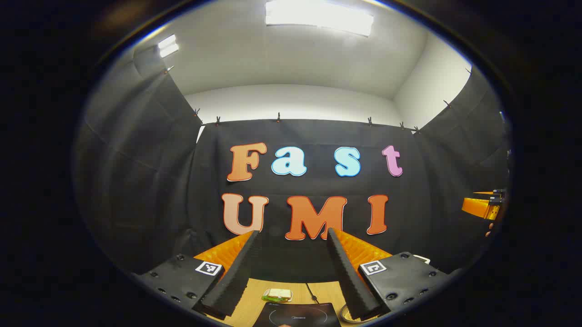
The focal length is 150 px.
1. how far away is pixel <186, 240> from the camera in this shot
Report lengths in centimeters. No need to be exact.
about 60 cm
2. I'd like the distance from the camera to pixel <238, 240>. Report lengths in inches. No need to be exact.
about 4 in
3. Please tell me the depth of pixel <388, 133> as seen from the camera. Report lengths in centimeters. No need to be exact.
about 98 cm
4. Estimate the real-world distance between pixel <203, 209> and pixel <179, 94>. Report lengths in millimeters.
about 962 mm
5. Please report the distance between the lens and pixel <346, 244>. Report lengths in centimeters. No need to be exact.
about 11 cm
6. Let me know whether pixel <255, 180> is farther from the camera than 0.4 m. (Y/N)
Y
